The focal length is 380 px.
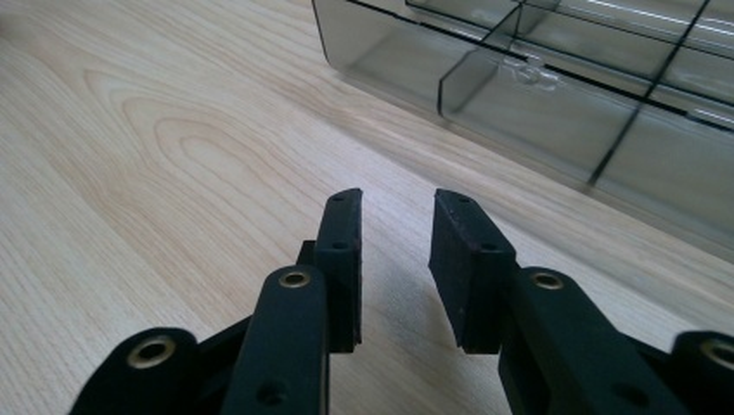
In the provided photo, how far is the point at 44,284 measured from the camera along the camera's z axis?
133 mm

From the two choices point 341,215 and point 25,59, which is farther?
point 25,59

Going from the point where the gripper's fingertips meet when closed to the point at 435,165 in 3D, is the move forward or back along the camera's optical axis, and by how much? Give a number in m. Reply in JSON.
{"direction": "forward", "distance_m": 0.032}

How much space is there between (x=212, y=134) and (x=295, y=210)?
0.202 feet

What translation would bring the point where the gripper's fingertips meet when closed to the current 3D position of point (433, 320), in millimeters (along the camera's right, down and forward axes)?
(11, 25, -1)

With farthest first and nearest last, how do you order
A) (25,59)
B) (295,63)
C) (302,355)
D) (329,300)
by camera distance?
(25,59)
(295,63)
(329,300)
(302,355)

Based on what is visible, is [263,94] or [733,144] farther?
[263,94]

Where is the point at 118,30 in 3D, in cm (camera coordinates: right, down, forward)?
(-15.4, -11.1, 23.2)

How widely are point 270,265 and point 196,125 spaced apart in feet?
0.283

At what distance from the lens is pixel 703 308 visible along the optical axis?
10.5cm

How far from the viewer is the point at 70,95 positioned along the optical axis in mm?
197

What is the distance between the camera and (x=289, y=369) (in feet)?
0.169

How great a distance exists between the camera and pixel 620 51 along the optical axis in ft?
0.547

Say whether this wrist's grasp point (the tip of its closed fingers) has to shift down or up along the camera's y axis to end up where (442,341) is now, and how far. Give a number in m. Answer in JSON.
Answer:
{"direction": "down", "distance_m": 0.030}

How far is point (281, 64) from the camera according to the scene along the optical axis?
0.628ft

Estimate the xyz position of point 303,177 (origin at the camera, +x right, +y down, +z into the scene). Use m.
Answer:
(-0.024, -0.012, 0.147)

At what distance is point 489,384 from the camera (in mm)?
100

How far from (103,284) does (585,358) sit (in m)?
0.145

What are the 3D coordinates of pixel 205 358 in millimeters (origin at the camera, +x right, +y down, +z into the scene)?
(-27, 25, 63)

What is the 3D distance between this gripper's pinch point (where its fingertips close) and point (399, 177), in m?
0.036

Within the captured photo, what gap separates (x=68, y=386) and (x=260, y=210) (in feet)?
0.256

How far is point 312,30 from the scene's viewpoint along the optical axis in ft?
0.678

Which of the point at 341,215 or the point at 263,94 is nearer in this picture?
the point at 341,215

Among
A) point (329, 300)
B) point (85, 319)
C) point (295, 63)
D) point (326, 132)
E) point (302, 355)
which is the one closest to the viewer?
point (302, 355)

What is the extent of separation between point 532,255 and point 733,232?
6.2 centimetres

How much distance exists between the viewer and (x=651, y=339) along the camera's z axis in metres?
0.102

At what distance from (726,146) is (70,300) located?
23.8 cm
